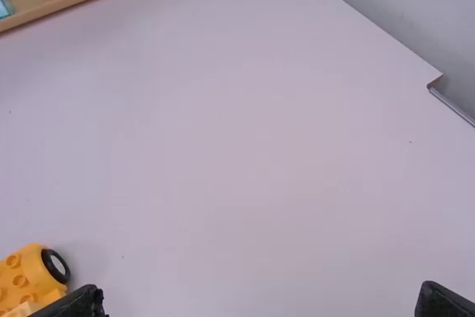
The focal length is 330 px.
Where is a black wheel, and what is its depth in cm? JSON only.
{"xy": [55, 264], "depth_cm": 22.6}
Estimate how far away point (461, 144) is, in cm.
28.7
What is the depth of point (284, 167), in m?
0.28
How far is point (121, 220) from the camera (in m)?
0.26
